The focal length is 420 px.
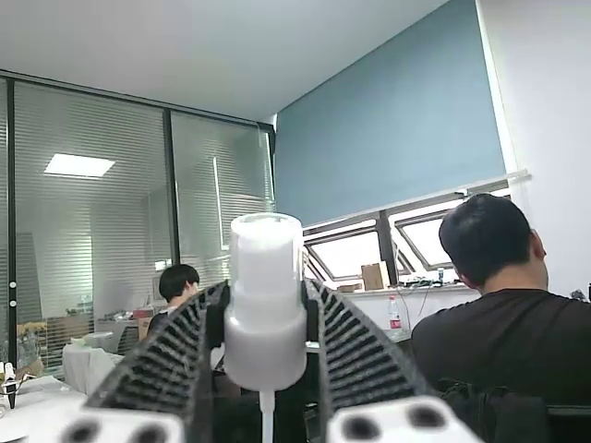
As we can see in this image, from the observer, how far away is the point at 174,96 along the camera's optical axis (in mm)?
3033

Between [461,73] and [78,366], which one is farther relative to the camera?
[461,73]

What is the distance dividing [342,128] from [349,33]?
61.4cm

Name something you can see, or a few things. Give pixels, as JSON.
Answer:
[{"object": "thin tube", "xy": [266, 416]}]

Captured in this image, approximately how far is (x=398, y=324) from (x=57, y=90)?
257.1 centimetres

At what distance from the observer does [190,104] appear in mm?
3154

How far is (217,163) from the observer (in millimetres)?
3269

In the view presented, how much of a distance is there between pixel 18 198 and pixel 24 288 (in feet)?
1.72

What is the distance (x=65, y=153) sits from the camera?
2.65 m

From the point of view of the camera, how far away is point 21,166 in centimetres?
249.5

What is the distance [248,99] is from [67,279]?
1755 millimetres

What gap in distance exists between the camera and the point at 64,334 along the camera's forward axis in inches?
94.86

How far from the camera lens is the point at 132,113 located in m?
2.98

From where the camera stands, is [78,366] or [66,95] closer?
[78,366]

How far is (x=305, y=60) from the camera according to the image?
2807 millimetres

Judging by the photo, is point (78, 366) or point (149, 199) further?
point (149, 199)

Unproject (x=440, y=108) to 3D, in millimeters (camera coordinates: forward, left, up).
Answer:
(2380, -857, 617)

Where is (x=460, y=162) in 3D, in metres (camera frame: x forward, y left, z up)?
(2.293, -0.931, 0.297)
